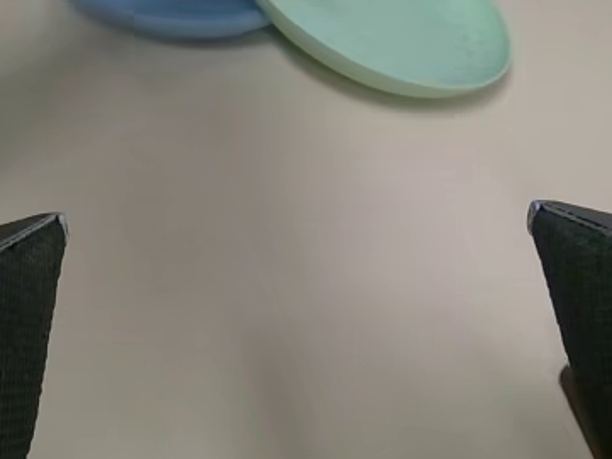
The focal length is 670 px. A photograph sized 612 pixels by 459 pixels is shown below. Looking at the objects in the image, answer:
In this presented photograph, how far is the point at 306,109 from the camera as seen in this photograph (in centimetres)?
35.5

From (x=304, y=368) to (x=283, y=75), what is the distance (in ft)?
0.60

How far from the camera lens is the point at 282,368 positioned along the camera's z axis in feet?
0.81

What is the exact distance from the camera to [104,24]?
14.23 inches

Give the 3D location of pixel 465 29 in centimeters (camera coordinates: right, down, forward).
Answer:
(10.1, -12.8, 43.1)

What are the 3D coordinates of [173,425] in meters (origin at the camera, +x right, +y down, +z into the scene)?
(-0.044, 0.065, 0.222)

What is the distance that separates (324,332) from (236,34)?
0.20 m

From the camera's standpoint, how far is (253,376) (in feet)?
0.79

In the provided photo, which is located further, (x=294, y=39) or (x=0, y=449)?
(x=294, y=39)

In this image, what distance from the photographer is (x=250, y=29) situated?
0.38 meters

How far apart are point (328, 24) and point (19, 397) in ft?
1.15

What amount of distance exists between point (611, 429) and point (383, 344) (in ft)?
0.59

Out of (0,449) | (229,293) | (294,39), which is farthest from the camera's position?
(294,39)

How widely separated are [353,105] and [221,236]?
0.12 m

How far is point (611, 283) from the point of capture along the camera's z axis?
0.277ft

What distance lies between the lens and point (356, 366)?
0.25 metres

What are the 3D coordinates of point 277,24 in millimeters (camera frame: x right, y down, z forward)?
(-17, -117, 377)

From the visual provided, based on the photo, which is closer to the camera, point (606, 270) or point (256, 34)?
point (606, 270)

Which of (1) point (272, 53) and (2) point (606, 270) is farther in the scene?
(1) point (272, 53)

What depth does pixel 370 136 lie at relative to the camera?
0.35 metres

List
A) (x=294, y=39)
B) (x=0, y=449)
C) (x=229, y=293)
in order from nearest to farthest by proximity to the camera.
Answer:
(x=0, y=449)
(x=229, y=293)
(x=294, y=39)

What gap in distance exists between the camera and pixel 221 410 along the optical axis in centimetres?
22.9

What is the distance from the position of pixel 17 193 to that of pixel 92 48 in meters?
0.11
